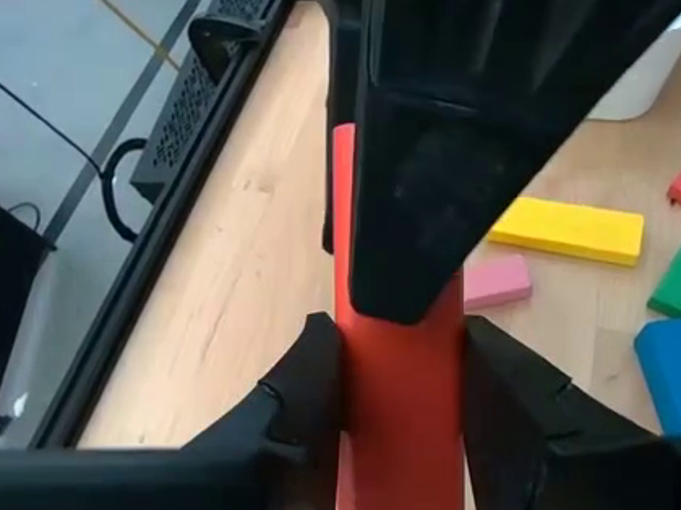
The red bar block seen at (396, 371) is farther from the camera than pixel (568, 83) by 28 millimeters.
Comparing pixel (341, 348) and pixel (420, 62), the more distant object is pixel (341, 348).
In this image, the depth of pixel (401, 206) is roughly 78 millimeters.
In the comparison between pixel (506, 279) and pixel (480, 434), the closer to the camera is pixel (480, 434).
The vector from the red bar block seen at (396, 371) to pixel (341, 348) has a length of 11 millimeters.
